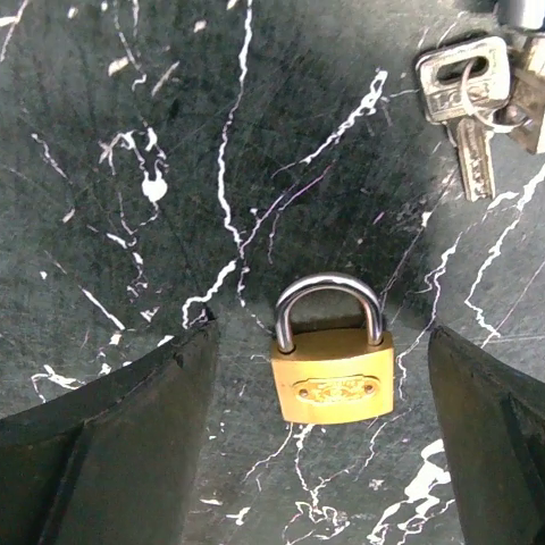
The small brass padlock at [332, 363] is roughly 1.4 in across.
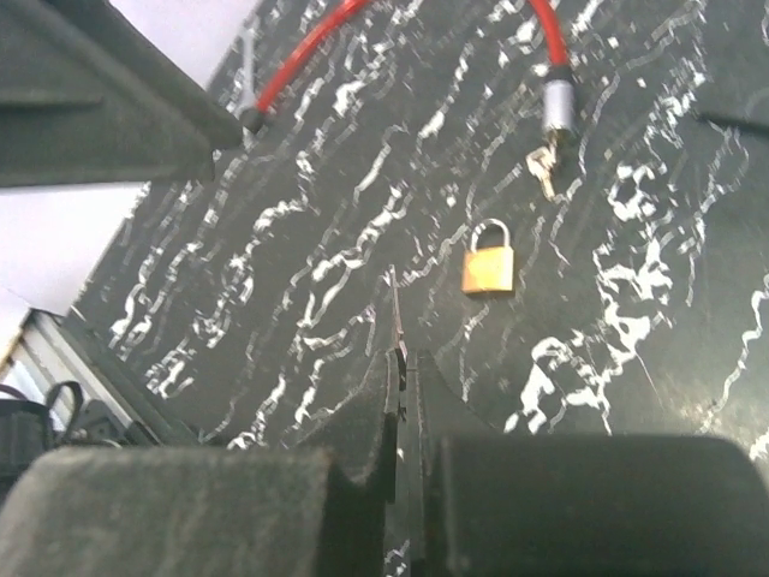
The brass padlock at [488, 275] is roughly 1.4 in across.
